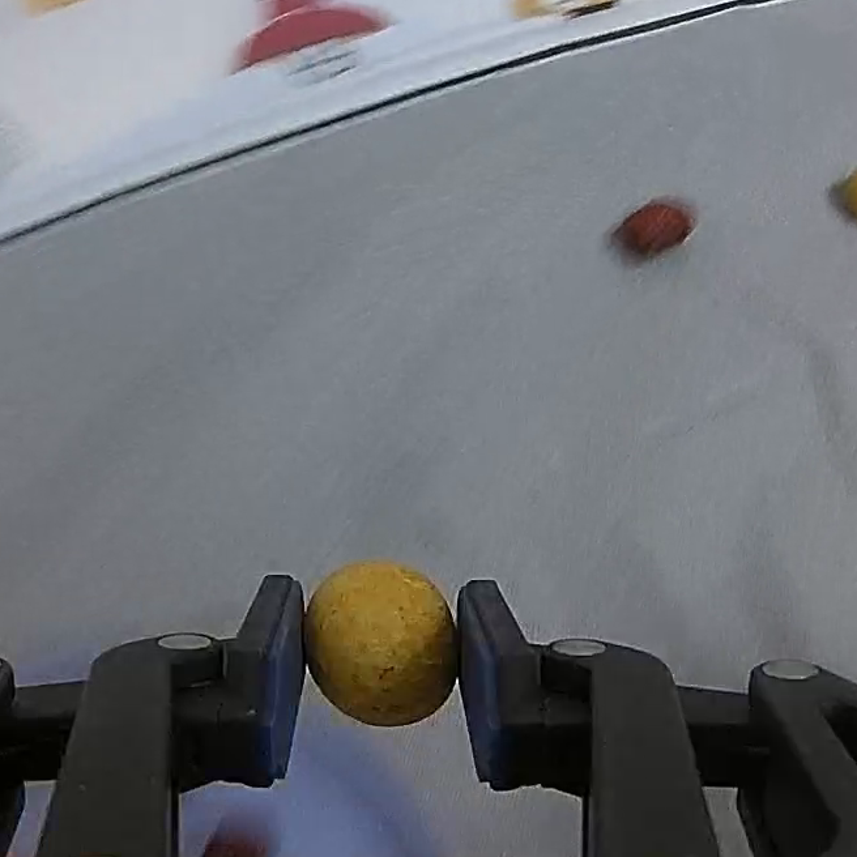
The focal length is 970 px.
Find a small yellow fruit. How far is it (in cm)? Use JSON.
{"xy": [382, 634], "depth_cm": 13.1}
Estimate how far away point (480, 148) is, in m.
0.43
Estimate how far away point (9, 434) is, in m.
0.35
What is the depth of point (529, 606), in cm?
31.3
